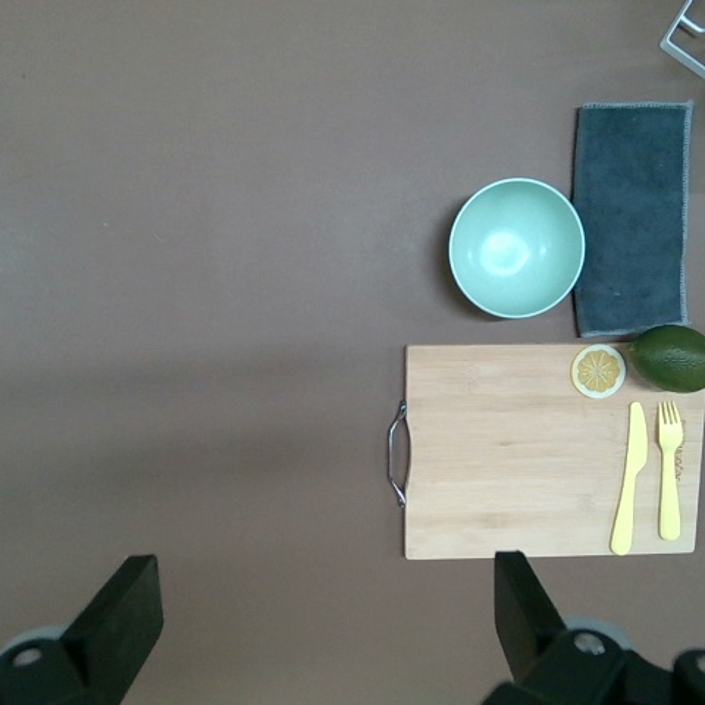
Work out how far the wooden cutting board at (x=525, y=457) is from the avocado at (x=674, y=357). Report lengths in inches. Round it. 7in.
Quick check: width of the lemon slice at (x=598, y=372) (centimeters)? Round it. 6cm.
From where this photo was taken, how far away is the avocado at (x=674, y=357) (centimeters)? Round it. 55cm.
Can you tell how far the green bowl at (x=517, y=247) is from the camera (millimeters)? 587mm.
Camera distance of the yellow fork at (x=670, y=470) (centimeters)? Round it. 62cm.
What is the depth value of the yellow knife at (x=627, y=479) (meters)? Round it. 0.62m.
